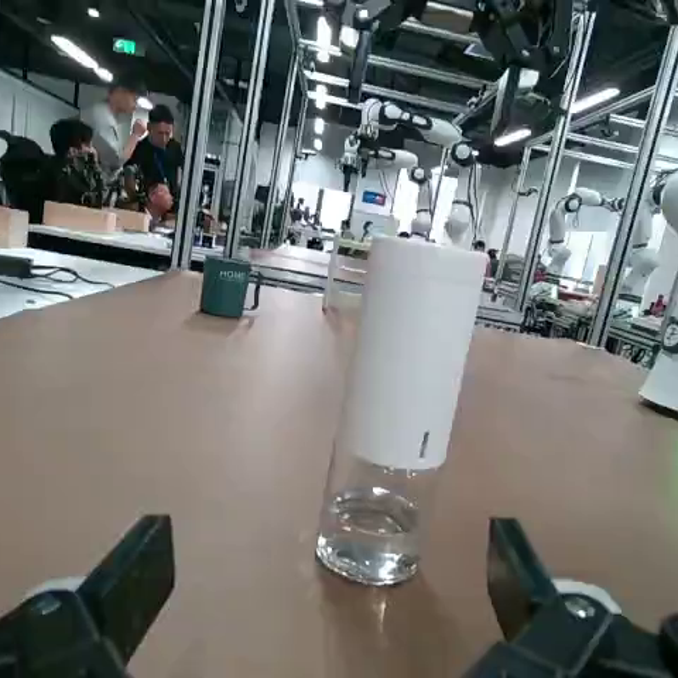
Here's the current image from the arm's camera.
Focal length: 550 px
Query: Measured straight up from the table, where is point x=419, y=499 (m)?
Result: 0.05 meters
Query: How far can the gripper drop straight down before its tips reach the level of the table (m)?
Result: 0.10 meters
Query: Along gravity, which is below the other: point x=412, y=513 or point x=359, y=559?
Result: point x=359, y=559
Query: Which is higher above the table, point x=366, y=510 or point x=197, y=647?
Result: point x=366, y=510
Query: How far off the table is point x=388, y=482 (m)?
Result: 0.06 meters
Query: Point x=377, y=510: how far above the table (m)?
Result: 0.05 meters
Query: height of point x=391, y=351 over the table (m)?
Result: 0.13 meters
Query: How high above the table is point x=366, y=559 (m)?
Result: 0.02 meters
